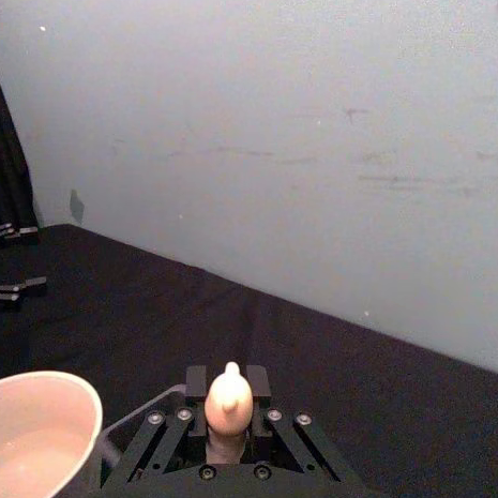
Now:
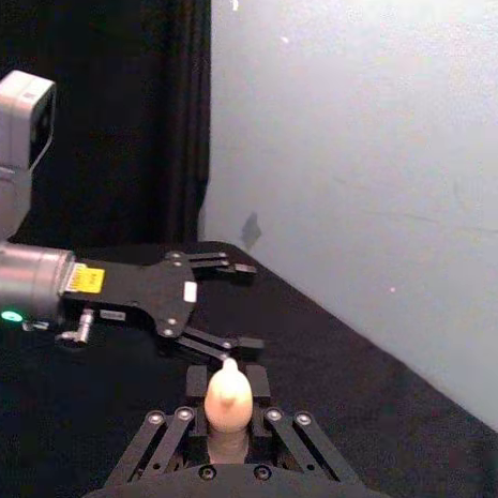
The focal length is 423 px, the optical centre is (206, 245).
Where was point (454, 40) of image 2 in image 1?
[150, 8]
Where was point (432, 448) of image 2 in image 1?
[215, 318]
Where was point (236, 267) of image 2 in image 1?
[20, 231]
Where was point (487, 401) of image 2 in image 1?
[254, 273]
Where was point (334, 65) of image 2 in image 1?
[84, 43]
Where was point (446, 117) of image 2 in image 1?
[165, 69]
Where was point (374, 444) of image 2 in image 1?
[173, 330]
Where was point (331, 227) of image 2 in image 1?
[127, 181]
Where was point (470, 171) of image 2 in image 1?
[191, 108]
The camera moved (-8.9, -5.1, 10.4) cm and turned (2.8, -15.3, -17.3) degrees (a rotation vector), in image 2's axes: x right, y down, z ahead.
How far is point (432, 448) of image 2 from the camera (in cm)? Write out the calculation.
In image 1: (215, 318)
Lens distortion: small
With the camera's turn undone = (215, 318) rotated by (-2.8, 15.3, 17.3) degrees = (303, 359)
Parallax in x = 303 - 432 = -129 px
Pixels from centre = 303 - 206 = 97 px
Depth = (focal length * move right - pixels from centre * move ahead) / parallax = (423 * (-8.9) - 97 * 10.4) / (-129) = (-3764.7 - 1008.8) / (-129) = -4773.5 / (-129) = 37.0 cm
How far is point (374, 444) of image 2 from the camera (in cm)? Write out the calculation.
In image 1: (173, 330)
Lens distortion: small
With the camera's turn undone = (173, 330) rotated by (-2.8, 15.3, 17.3) degrees = (258, 355)
Parallax in x = 258 - 374 = -116 px
Pixels from centre = 258 - 206 = 52 px
Depth = (focal length * move right - pixels from centre * move ahead) / parallax = (423 * (-8.9) - 52 * 10.4) / (-116) = (-3764.7 - 540.8) / (-116) = -4305.5 / (-116) = 37.1 cm
